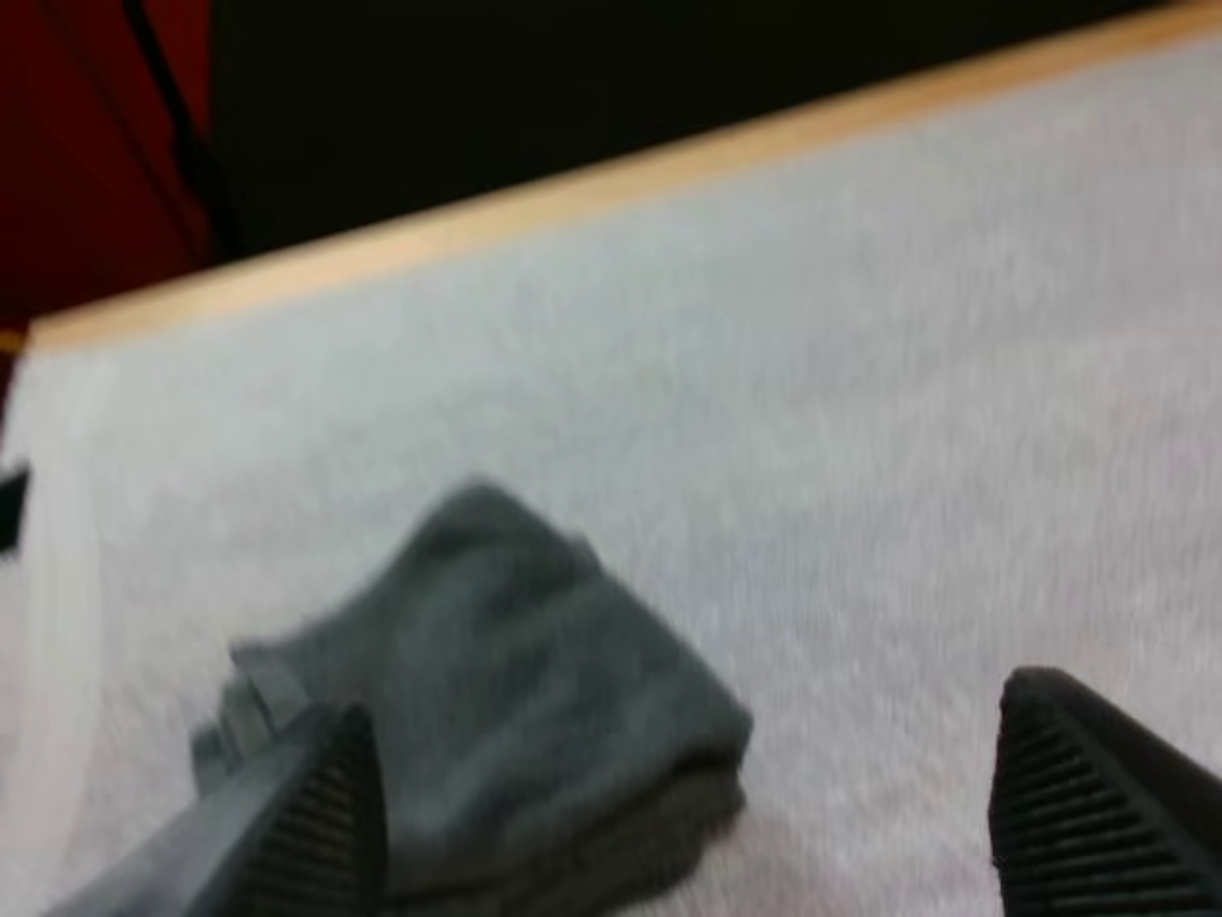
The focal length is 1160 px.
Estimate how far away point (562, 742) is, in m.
0.351
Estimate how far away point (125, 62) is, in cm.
103.0
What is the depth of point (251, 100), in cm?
118.1
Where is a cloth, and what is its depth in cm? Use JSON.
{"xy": [531, 702], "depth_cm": 37.2}
